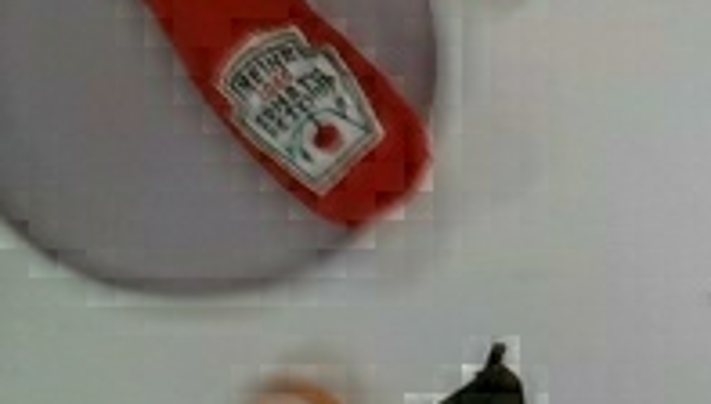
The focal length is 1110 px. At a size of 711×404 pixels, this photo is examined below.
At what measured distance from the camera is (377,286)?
54.8 centimetres

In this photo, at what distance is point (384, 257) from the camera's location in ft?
1.795

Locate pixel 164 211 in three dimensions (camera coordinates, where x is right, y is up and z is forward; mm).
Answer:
(-93, -4, 558)

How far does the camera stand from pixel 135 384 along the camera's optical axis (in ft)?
1.840

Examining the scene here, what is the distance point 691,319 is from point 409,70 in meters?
0.185

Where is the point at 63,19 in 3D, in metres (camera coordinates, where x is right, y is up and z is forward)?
(-0.140, 0.088, 0.554)

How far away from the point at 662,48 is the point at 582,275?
0.393ft

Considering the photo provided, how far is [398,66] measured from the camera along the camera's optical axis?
54.0cm

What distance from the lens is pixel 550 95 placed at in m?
0.544

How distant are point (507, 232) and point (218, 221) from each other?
0.465 ft

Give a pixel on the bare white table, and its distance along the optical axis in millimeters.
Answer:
(694, 149), 539 millimeters

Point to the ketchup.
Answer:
(258, 59)

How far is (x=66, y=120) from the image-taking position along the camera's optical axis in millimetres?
556

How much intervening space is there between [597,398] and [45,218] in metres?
0.281

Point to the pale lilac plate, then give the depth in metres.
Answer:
(45, 113), 0.556 metres

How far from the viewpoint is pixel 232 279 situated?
1.805 feet

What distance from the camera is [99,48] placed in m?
0.557
